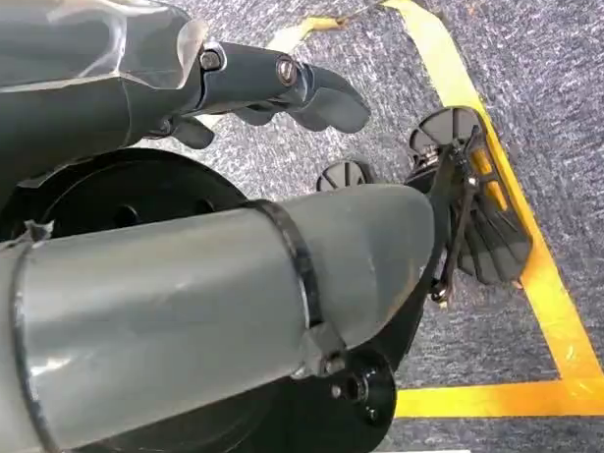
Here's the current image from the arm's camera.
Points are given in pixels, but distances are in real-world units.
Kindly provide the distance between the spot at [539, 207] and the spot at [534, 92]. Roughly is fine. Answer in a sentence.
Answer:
A string stretched from the spot at [539, 207] to the spot at [534, 92] would measure 14cm.
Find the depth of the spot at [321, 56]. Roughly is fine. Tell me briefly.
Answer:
Measured from the camera, the spot at [321, 56] is 72cm away.
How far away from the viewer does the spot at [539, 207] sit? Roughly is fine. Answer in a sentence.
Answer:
In this image, the depth of the spot at [539, 207] is roughly 53cm.
